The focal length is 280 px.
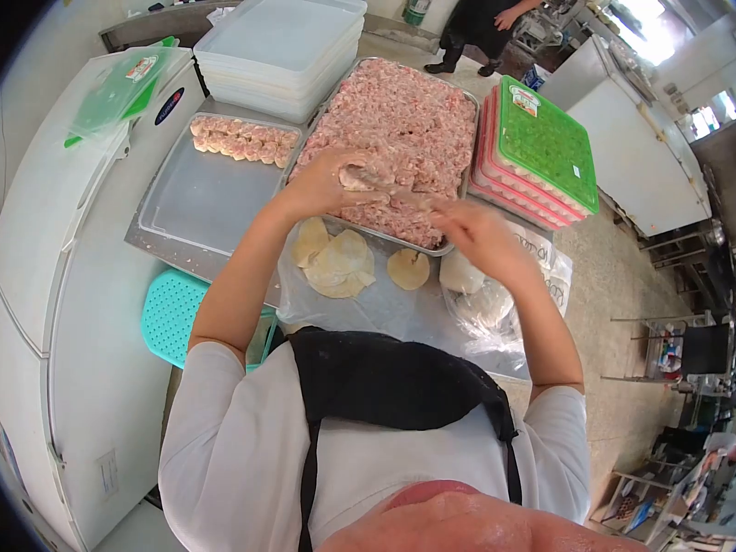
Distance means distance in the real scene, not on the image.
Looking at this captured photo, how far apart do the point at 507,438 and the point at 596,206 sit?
55.5 cm

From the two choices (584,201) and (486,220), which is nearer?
(486,220)

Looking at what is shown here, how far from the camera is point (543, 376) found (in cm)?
31.4

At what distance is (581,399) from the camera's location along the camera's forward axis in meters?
0.263

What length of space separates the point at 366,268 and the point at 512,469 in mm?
426

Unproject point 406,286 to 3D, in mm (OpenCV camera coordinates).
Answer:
(75, 21, 552)

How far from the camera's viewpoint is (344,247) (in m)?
0.535

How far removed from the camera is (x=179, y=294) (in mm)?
699

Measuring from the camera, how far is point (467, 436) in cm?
21.5

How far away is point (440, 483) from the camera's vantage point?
87 millimetres

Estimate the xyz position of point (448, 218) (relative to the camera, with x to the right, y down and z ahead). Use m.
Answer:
(0.090, -0.066, 0.307)

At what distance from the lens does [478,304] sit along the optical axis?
0.483 m

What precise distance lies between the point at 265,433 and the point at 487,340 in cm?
46.0

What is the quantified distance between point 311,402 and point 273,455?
2.37 inches

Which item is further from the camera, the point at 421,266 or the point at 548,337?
the point at 421,266

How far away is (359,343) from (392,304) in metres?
0.250

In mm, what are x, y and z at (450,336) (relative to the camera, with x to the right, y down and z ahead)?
(167, 123, 549)

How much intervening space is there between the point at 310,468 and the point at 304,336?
5.76 inches

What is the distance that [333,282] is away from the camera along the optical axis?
1.697 ft

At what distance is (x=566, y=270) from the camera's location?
522 mm
